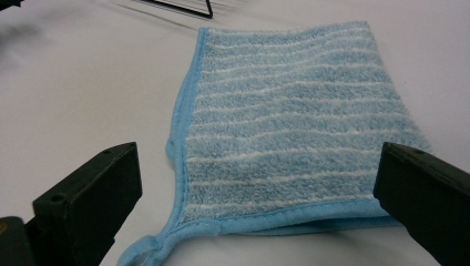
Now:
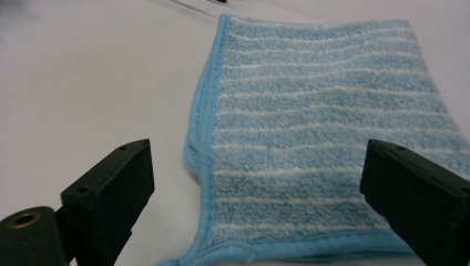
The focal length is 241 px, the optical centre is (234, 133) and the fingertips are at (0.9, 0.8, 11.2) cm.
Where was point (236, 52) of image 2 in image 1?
[213, 59]
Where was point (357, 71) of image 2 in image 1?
[316, 67]
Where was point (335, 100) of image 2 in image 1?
[295, 93]
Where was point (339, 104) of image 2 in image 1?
[299, 97]
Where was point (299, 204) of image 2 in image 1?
[260, 183]
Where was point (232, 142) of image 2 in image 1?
[203, 134]
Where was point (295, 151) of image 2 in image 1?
[257, 138]
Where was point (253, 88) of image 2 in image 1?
[226, 88]
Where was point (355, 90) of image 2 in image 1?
[313, 83]
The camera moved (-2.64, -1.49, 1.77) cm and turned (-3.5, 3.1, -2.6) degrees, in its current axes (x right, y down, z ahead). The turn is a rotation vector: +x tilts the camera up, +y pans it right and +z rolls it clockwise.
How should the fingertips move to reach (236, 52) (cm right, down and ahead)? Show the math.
Match in image 1: (213, 59)
Lens distortion: small
Without the rotation = (213, 59) rotated by (3.5, -3.1, 2.6) degrees = (203, 41)
Disparity in x = 203 - 236 = -33 px
Pixels from centre = 203 - 234 = -31 px
Depth = (focal length * move right - pixels from centre * move ahead) / disparity = (241 * (-2.64) - (-31) * 1.77) / (-33) = (-636.24 - (-54.87)) / (-33) = -581.37 / (-33) = 17.6 cm
Right of the camera = (x - centre x) * depth / focal length = (236 - 234) * 17.6 / 241 = 0.1 cm
Down from the camera = (y - centre y) * depth / focal length = (52 - 133) * 17.6 / 241 = -5.9 cm
Offset = (right, down, depth) - fingertips = (0.1, -5.9, 17.6) - (0.9, 0.8, 11.2) = (-0.8, -6.7, 6.4) cm
Between the fingers? no
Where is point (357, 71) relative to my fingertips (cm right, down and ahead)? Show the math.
Match in image 1: (316, 67)
Lens distortion: small
Without the rotation = (316, 67) rotated by (3.5, -3.1, 2.6) degrees = (306, 56)
Disparity in x = 306 - 357 = -51 px
Pixels from centre = 306 - 234 = 72 px
Depth = (focal length * move right - pixels from centre * move ahead) / disparity = (241 * (-2.64) - 72 * 1.77) / (-51) = (-636.24 - 127.44) / (-51) = -763.68 / (-51) = 15.0 cm
Right of the camera = (x - centre x) * depth / focal length = (357 - 234) * 15.0 / 241 = 7.7 cm
Down from the camera = (y - centre y) * depth / focal length = (71 - 133) * 15.0 / 241 = -3.9 cm
Offset = (right, down, depth) - fingertips = (7.7, -3.9, 15.0) - (0.9, 0.8, 11.2) = (6.8, -4.7, 3.8) cm
Between the fingers? no
